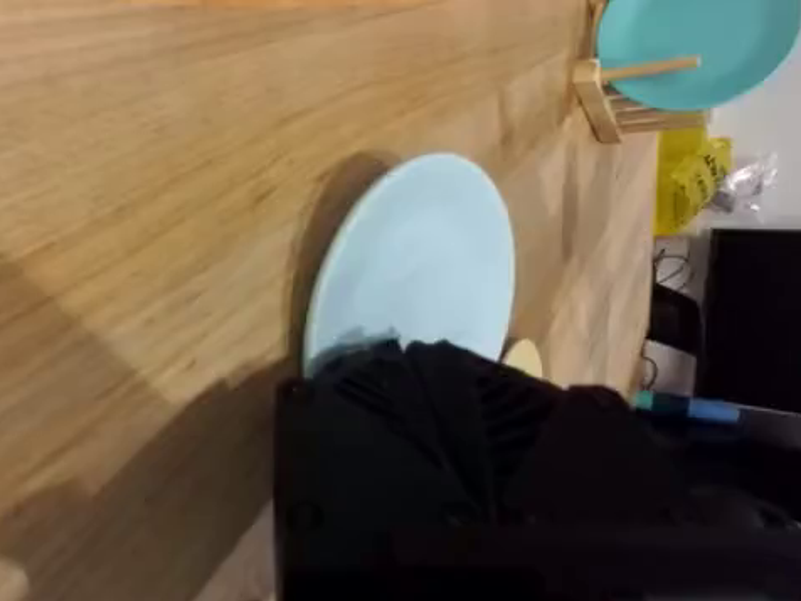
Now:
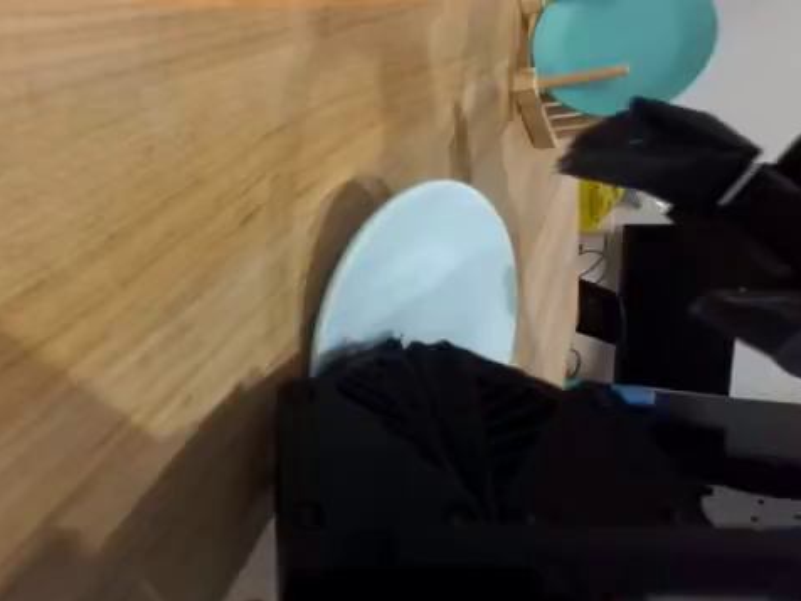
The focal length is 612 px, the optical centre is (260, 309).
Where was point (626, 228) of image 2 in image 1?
[715, 232]
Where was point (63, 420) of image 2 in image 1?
[68, 369]
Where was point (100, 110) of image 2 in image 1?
[113, 92]
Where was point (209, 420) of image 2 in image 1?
[214, 384]
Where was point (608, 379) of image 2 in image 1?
[687, 392]
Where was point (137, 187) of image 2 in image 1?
[147, 164]
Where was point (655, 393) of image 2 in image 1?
[738, 409]
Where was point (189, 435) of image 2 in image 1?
[192, 396]
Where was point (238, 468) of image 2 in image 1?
[242, 434]
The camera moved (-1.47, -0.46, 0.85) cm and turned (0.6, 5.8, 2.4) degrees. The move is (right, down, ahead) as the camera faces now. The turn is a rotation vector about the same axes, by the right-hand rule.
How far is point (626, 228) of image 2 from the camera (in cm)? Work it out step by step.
Same point in image 1: (715, 232)
Lens distortion: small
Without the rotation = (715, 232) rotated by (-0.6, -5.8, -2.4) degrees = (622, 227)
Parallax in x = 622 − 626 = -4 px, too small to triangulate
Depth ≈ 217.1 cm
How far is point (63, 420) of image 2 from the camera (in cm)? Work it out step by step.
Same point in image 1: (68, 369)
Lens distortion: small
Without the rotation = (68, 369) rotated by (-0.6, -5.8, -2.4) degrees = (0, 388)
Parallax in x = 0 − 63 = -63 px
Pixels from centre = 0 − 260 = -260 px
Depth = (focal length × move right − pixels from centre × move ahead) ÷ parallax = (612 × (-1.47) − (-260) × 0.85) ÷ (-63) = (-899.64 − (-221)) ÷ (-63) = -678.64 ÷ (-63) = 10.8 cm
